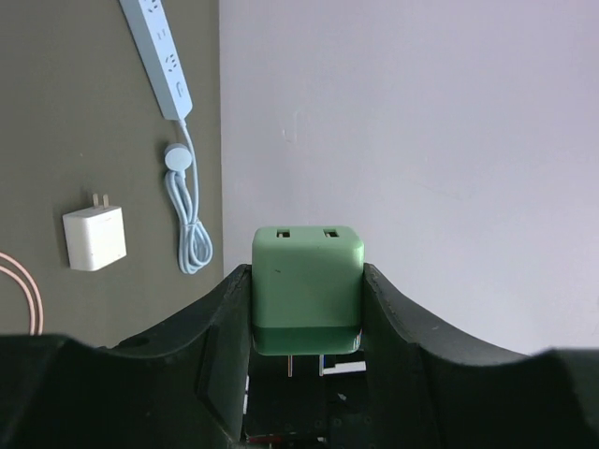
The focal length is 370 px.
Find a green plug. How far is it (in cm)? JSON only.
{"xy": [308, 294], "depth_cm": 13.2}
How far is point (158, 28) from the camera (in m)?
0.443
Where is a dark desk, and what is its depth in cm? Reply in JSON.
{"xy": [55, 122], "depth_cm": 34.2}
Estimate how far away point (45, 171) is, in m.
0.336
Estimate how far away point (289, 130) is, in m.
0.725
